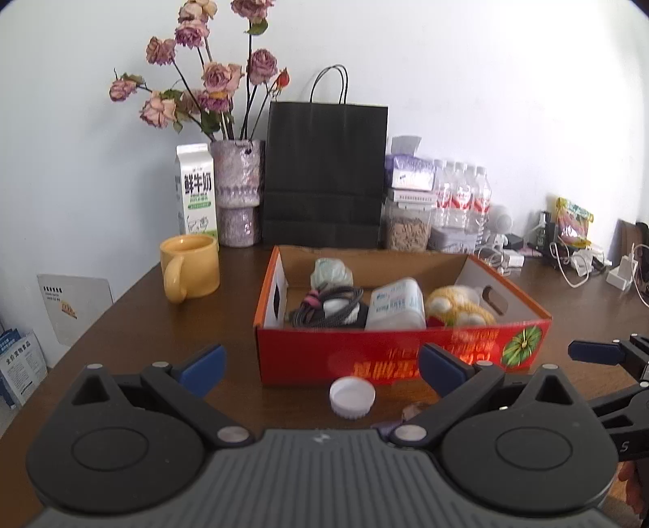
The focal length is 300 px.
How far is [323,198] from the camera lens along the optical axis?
63.3 centimetres

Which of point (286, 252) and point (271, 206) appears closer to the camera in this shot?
point (286, 252)

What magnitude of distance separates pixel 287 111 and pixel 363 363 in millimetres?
530

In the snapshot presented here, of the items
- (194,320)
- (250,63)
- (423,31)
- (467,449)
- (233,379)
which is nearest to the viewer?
(467,449)

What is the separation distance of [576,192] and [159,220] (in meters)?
1.312

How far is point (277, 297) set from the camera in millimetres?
371

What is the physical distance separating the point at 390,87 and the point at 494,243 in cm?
49.5

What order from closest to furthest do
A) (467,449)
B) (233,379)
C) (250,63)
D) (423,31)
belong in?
1. (467,449)
2. (233,379)
3. (250,63)
4. (423,31)

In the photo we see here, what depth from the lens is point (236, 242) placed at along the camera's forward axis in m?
0.667

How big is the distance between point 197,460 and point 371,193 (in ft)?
2.047

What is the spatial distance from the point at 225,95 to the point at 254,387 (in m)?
0.487

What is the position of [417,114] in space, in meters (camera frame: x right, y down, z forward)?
(0.238, -0.392, 0.661)

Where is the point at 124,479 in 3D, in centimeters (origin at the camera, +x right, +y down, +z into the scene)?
(-3.7, 3.9, 3.7)

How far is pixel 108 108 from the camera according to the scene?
0.611 meters

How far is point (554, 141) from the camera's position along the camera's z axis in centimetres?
66.9

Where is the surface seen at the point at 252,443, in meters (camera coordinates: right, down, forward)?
(-0.015, 0.037, 0.057)

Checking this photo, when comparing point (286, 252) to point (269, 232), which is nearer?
point (286, 252)

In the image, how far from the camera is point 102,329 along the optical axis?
1.099 feet

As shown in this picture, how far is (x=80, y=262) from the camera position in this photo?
2.566 ft

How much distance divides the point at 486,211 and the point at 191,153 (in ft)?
2.387

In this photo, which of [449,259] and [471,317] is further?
[449,259]

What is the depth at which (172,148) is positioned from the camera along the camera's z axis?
67.5cm

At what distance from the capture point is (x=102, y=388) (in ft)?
0.231
